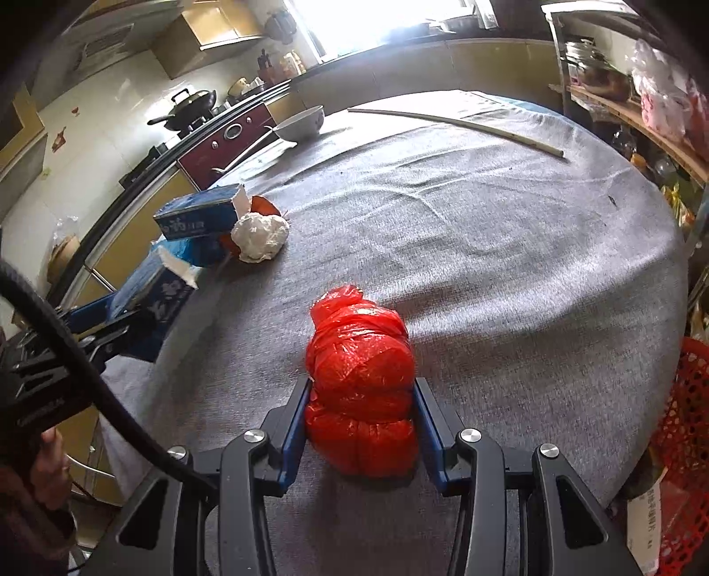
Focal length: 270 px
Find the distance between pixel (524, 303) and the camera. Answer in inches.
It's 4.9 inches away.
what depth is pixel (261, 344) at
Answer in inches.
7.3 inches, roughly.
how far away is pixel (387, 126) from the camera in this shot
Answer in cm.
I'd estimate 36.7 centimetres.
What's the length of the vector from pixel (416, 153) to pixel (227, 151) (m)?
Close to 0.846 metres.
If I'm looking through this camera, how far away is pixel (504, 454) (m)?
Looks like 0.069 metres.
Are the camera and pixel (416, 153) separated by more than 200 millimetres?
Yes.
